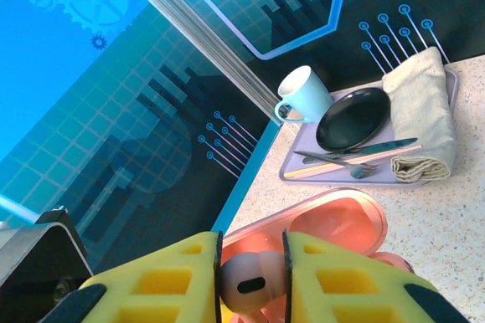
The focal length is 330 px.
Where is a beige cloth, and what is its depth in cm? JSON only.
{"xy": [415, 85], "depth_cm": 52.0}
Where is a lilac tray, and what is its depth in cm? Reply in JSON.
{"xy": [306, 138], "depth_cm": 68.5}
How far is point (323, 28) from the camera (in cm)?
62.2
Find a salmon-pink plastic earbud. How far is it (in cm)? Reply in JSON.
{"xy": [253, 276], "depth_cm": 8.0}
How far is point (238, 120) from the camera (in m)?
0.834
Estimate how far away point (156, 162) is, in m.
0.695
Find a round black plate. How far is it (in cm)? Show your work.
Location: (353, 119)
Endpoints: (317, 142), (388, 98)
Size in the image = sqrt((388 - 317)^2 + (142 - 98)^2) = 84 px
Real size: about 14.8 cm
Depth = focal length * real size / size in the image = 330 * 14.8 / 84 = 58.1 cm
